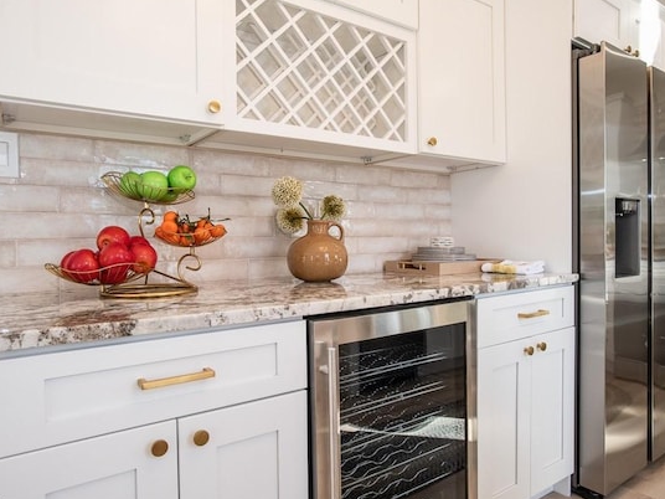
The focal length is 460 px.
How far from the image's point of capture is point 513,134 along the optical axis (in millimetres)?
2111

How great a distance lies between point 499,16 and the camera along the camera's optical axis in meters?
2.10

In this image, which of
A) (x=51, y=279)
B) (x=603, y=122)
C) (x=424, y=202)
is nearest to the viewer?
(x=51, y=279)

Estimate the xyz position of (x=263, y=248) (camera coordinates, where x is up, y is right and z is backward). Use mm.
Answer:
(2, -267, -1796)

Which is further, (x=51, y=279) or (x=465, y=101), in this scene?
(x=465, y=101)

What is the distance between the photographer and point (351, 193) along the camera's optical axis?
2064 millimetres

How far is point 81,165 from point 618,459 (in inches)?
90.3

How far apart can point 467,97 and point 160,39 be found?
1269 millimetres

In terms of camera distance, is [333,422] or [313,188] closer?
[333,422]

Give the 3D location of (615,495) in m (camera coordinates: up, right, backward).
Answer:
(-1.02, 1.18, -1.91)

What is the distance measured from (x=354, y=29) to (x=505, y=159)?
0.93 meters

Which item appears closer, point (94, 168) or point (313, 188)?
point (94, 168)

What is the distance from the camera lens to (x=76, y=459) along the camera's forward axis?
2.83 ft

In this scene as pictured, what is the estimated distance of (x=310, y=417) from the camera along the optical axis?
1148 mm

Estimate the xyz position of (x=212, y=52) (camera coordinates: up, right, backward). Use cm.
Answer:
(57, -35, -135)

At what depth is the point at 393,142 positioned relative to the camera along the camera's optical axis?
5.84 feet

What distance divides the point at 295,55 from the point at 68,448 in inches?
51.6

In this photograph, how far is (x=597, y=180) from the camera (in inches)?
71.5

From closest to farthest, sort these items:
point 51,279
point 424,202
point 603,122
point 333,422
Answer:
point 333,422, point 51,279, point 603,122, point 424,202

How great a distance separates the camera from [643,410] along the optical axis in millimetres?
1999

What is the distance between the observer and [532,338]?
1723mm

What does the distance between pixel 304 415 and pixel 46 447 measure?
1.78ft

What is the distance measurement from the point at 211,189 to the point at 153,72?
1.62 feet
